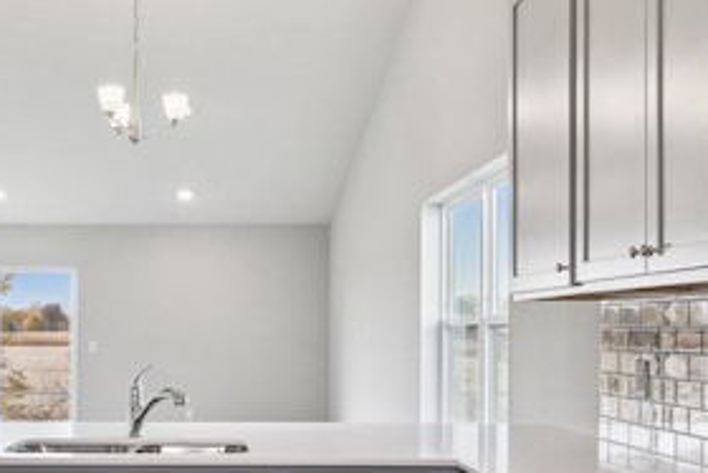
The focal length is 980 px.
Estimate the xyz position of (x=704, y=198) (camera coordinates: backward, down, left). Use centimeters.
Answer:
(-192, -6, -63)

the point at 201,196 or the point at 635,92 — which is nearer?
the point at 635,92

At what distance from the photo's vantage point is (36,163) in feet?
26.3

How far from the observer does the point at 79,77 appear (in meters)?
6.81

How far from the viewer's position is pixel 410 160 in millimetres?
5922

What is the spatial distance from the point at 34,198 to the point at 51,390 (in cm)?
200

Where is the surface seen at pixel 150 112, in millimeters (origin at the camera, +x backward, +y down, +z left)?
(-7337, -921, 1521)

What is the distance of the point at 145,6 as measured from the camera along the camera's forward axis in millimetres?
6086

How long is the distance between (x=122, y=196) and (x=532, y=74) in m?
6.47

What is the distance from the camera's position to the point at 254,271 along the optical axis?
9.77 m

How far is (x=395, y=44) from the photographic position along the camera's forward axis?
651 cm

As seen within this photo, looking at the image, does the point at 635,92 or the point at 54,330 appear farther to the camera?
the point at 54,330

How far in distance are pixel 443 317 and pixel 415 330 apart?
32 centimetres

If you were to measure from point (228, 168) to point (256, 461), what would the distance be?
231 inches

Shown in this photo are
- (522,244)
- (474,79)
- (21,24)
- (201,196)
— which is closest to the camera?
(522,244)

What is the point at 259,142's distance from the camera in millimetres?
7900

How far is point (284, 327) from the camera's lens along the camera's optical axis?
9.80m

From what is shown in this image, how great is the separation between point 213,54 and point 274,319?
376cm

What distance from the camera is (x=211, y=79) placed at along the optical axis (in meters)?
6.91

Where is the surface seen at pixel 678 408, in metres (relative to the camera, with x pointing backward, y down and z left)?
(-2.64, 0.45, -0.83)

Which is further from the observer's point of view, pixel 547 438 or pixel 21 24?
pixel 21 24

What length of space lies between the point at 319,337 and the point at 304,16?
14.1 feet

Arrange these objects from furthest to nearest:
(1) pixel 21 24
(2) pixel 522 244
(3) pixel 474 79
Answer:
(1) pixel 21 24 > (3) pixel 474 79 > (2) pixel 522 244
